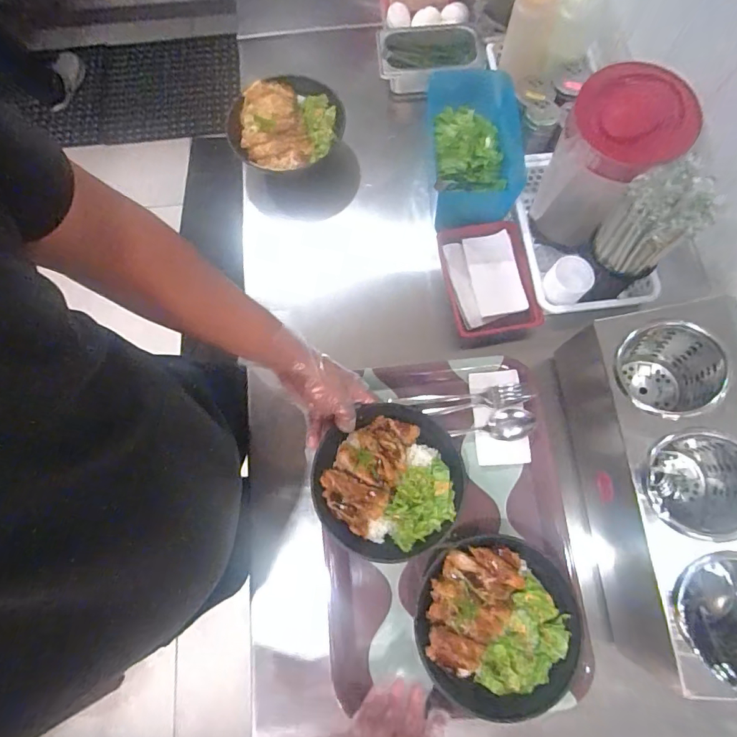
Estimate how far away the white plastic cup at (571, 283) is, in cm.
62.4
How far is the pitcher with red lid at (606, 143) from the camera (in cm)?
56.5
